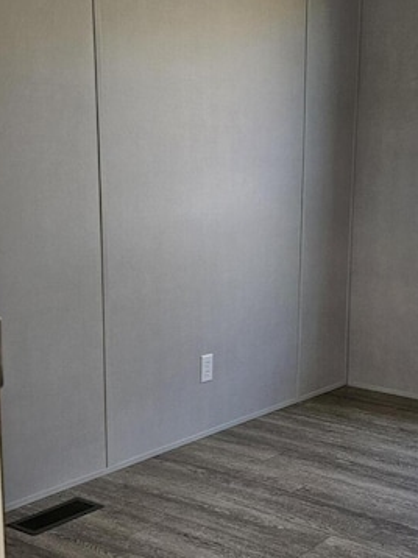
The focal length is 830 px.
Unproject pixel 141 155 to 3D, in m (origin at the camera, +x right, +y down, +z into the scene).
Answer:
(-0.26, -0.48, 3.41)

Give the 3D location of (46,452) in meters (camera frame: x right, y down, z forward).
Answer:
(-0.60, 0.66, 3.20)

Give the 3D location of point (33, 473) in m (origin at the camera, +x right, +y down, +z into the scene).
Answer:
(-0.65, 0.73, 3.17)

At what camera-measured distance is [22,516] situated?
3039 millimetres

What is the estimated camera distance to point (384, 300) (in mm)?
4577

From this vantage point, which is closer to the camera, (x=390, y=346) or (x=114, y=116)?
(x=114, y=116)

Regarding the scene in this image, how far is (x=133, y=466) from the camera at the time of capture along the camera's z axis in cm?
350

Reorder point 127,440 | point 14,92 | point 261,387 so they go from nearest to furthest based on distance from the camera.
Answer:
1. point 14,92
2. point 127,440
3. point 261,387

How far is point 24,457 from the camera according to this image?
3.12 m

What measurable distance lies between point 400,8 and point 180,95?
1524mm

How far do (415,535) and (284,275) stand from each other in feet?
5.68

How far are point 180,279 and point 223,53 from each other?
994mm

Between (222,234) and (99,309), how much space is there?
30.4 inches

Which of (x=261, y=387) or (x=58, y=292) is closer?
(x=58, y=292)

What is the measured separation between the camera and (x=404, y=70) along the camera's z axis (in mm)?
4373

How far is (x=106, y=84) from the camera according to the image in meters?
3.25

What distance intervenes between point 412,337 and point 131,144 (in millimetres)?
1971

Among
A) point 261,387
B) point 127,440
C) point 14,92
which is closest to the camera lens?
point 14,92

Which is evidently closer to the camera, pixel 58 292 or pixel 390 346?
pixel 58 292

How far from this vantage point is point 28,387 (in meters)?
3.10

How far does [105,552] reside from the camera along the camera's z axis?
2.74 meters

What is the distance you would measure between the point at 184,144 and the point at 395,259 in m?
1.51

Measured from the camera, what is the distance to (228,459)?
11.7 feet
